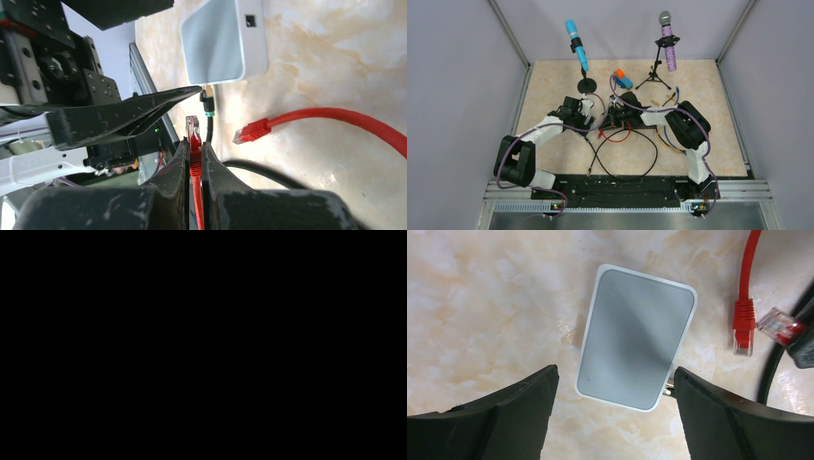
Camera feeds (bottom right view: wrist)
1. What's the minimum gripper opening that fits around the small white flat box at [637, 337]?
~6.8 cm
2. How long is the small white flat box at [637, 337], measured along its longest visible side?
~10.1 cm
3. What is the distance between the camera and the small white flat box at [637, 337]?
~14.6 cm
